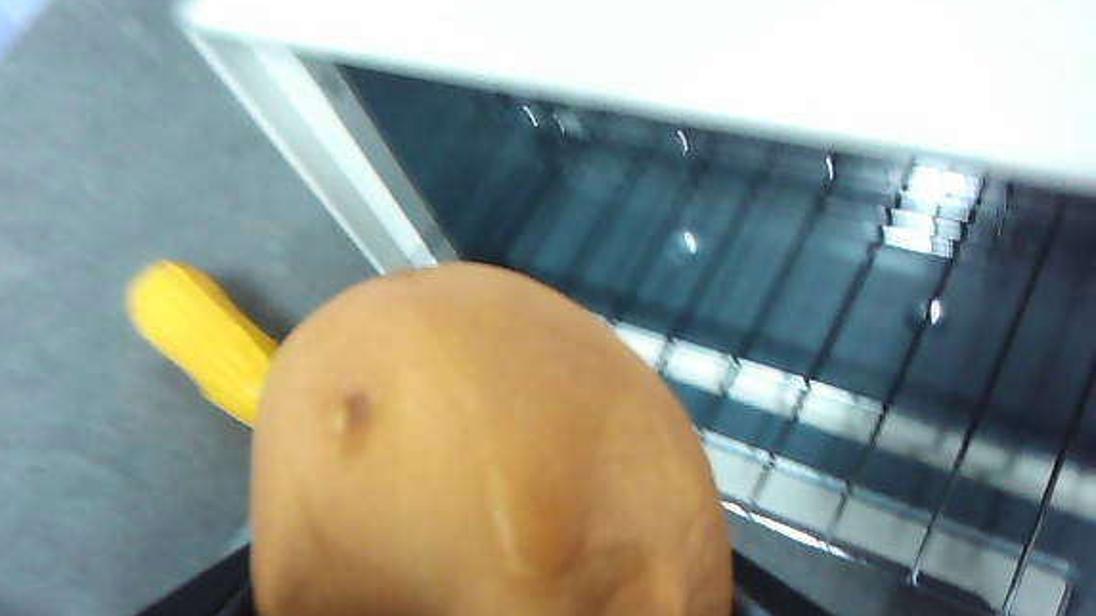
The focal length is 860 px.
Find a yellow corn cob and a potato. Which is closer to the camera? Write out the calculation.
Yellow corn cob: pixel (180, 310), depth ≈ 43.4 cm
Potato: pixel (490, 559), depth ≈ 8.1 cm
Depths: 8.1 < 43.4
Closer to the camera: potato
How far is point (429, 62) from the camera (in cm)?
20.9
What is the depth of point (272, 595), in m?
0.09
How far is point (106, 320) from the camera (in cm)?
51.0
